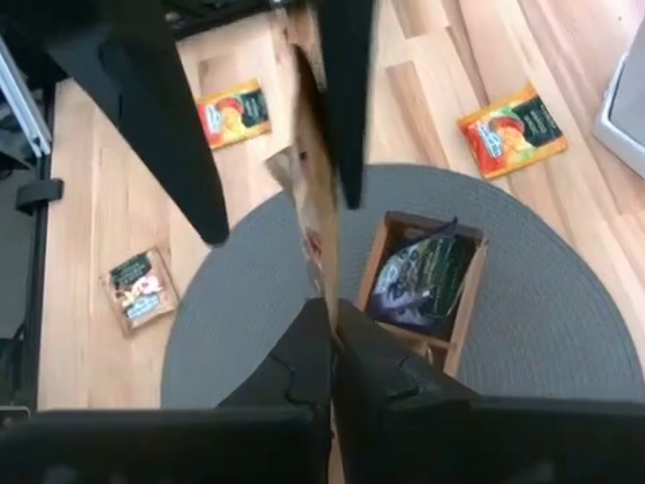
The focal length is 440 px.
Query: Hey, how wide's the packet at (513, 135)? Answer in m. No need to be exact. Just the number.
Result: 0.07
Query: Estimate the distance from the camera to the packet at (513, 135). Answer in m. No need to be exact. Just the number.
Result: 0.38
